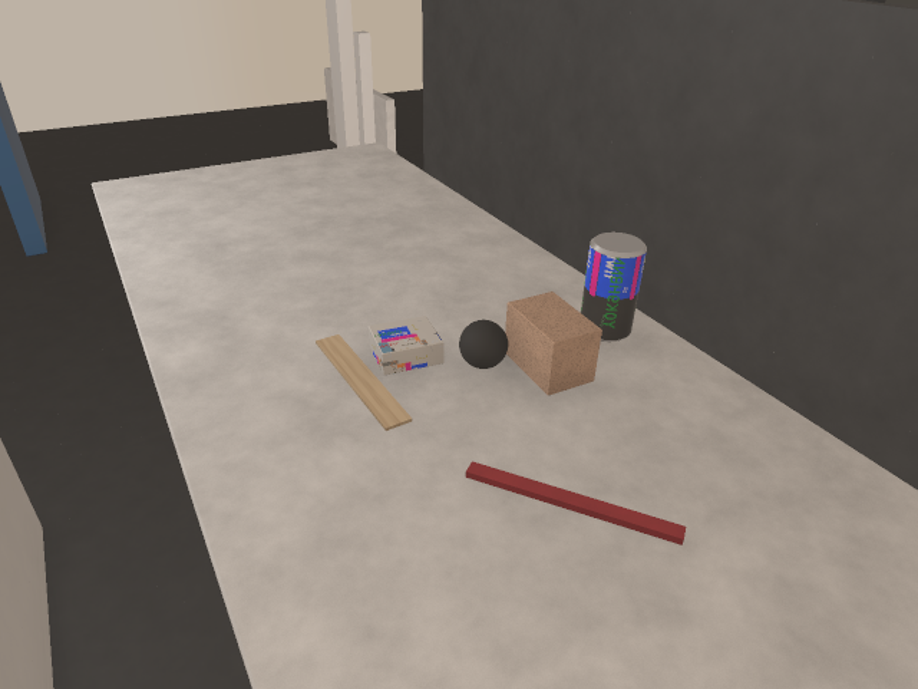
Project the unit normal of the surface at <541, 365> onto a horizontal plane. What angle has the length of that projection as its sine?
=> 90 deg.
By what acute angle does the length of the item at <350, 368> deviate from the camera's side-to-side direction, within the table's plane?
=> 58 deg.
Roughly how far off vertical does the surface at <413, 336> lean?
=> 90 deg.
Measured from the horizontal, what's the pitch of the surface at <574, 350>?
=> 90 deg.
